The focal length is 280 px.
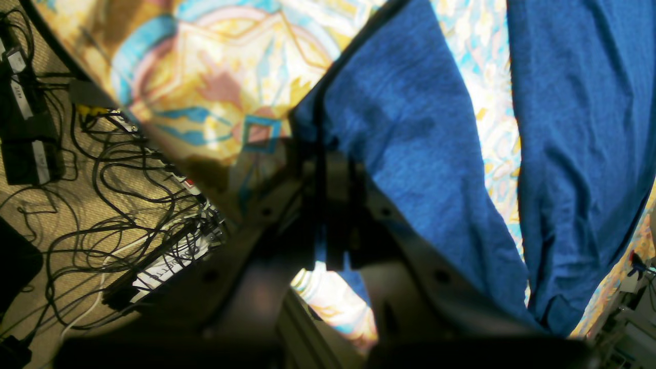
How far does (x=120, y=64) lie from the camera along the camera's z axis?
7.8 cm

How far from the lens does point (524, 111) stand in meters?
0.190

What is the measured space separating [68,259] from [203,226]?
1.005 ft

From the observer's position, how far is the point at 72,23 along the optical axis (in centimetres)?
7.1

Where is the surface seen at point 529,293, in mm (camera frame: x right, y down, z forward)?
(241, 132, 341)

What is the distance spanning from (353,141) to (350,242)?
49 millimetres

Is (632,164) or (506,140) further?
(632,164)

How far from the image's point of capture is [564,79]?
0.210 m

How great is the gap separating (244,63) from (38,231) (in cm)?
84.2

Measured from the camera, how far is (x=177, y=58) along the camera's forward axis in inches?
3.31

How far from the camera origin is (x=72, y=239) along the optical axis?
2.157 ft

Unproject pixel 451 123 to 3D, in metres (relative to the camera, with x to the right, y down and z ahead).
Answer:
(0.064, -0.035, 0.150)

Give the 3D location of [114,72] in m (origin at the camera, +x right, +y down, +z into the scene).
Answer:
(-0.062, -0.033, 0.078)

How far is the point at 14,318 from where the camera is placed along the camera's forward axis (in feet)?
2.108

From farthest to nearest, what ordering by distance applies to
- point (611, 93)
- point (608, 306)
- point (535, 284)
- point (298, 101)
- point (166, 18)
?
point (608, 306) > point (535, 284) > point (611, 93) > point (298, 101) > point (166, 18)

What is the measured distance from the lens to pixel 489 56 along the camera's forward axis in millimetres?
158

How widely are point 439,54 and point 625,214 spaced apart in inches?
21.32

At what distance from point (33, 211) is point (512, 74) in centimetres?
89.9

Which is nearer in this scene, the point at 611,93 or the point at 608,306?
the point at 611,93

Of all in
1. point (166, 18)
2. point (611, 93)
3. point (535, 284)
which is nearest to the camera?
point (166, 18)

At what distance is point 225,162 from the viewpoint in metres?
0.101

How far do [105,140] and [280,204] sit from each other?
744 mm

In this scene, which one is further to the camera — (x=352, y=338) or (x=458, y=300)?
(x=352, y=338)
